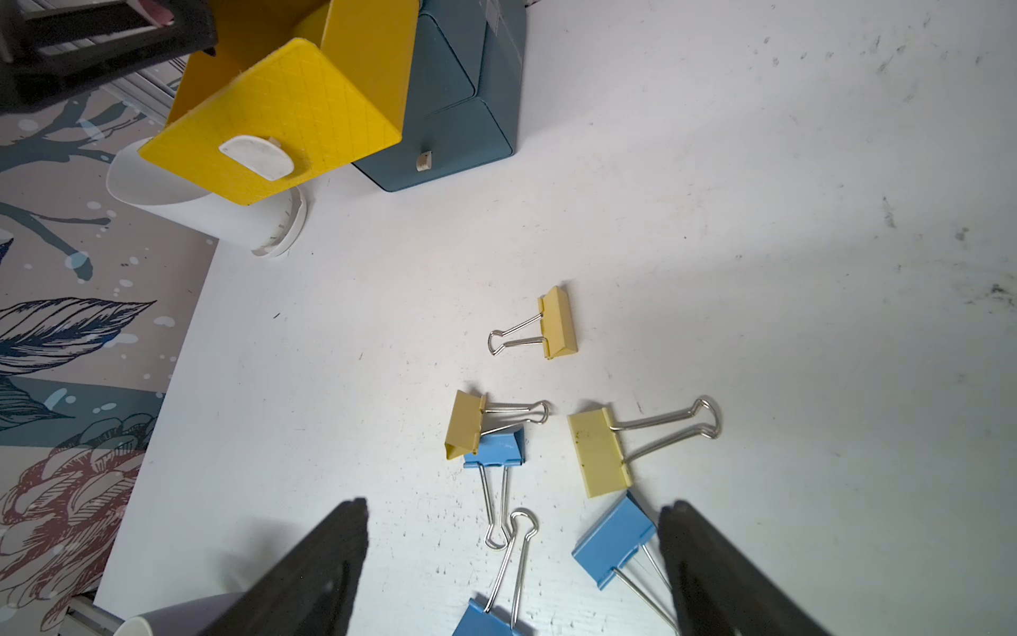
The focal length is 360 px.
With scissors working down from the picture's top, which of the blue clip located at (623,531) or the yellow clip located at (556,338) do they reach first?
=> the yellow clip
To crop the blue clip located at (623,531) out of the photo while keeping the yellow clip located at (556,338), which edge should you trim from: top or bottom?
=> bottom
